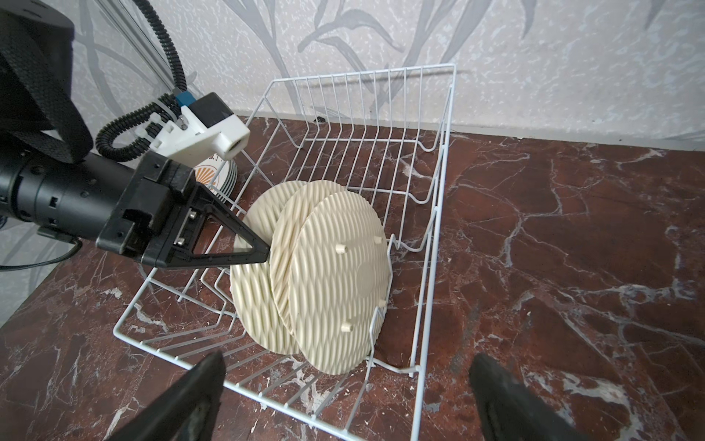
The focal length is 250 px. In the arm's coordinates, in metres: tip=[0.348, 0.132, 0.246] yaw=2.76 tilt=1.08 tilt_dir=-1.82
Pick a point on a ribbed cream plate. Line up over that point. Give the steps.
Ribbed cream plate: pixel (339, 278)
Spot straight below the gripper: (395, 391)
Offset right in the image ≈ -0.035 m
Offset up in the image ≈ 0.081 m
Image right, in the arm's axes = (cos(yaw), sin(yaw)) = (cos(2.76), sin(2.76)) = (-0.928, 0.372)
Image up, in the arm's axes = (-sin(yaw), cos(yaw)) = (-0.372, -0.928)
Move = offset right × image right + offset up × image up = -0.035 × (-0.928, 0.372) + 0.081 × (-0.372, -0.928) = (0.002, -0.088) m
New position = tip + move = (0.348, 0.132) + (0.002, -0.088) = (0.350, 0.044) m
Distance to move = √(0.002² + (-0.088)²) = 0.088 m
Already lined up (within 0.02 m)? 0.088 ≥ 0.02, so no
